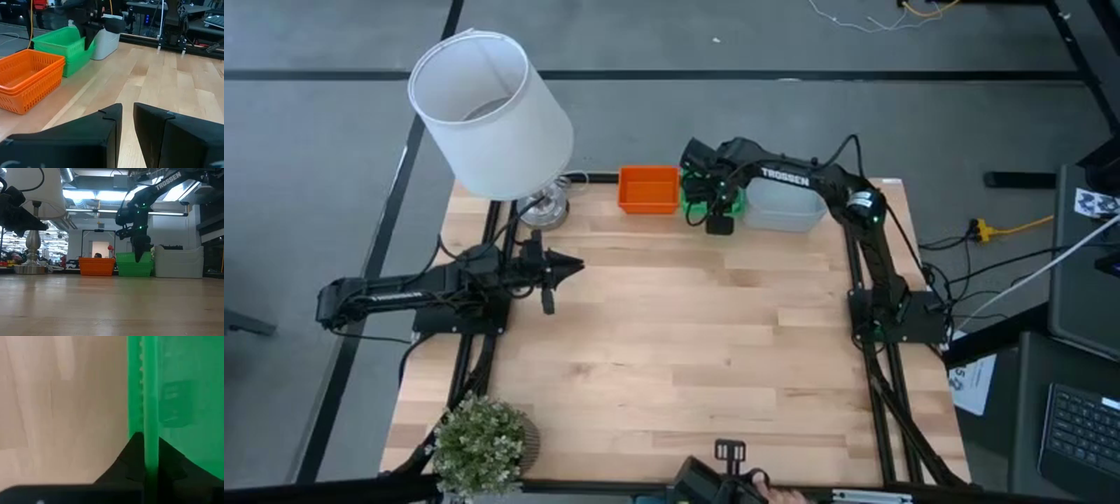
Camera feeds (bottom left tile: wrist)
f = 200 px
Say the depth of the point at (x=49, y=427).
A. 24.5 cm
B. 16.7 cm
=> B
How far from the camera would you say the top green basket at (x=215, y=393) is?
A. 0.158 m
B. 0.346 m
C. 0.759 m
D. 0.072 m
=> A
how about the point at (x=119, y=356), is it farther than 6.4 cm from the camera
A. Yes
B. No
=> A
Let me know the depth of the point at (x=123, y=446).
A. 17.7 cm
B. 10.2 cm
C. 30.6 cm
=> A
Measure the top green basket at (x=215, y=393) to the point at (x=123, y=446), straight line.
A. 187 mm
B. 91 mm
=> B
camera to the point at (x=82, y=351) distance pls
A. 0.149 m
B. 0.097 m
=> A
